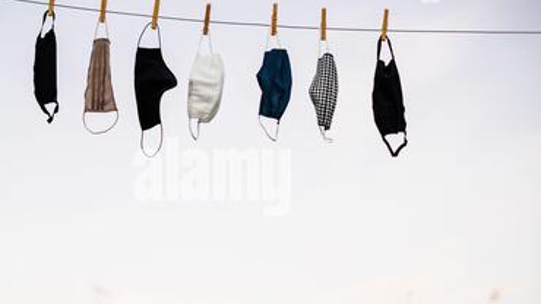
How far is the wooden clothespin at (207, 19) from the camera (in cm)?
334.4
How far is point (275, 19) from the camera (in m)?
3.43
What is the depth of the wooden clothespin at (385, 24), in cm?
344.1
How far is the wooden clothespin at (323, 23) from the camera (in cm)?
340.0
